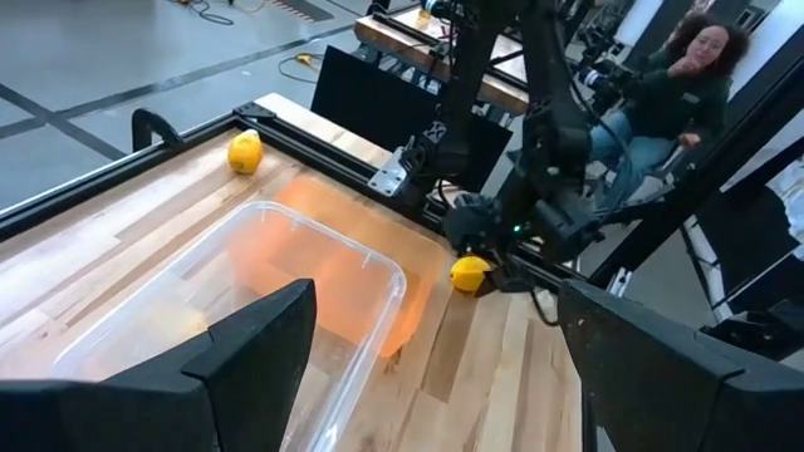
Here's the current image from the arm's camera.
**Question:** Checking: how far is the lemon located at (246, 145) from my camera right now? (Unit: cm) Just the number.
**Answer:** 66.5

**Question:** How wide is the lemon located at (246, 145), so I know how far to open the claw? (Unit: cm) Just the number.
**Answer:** 5.1

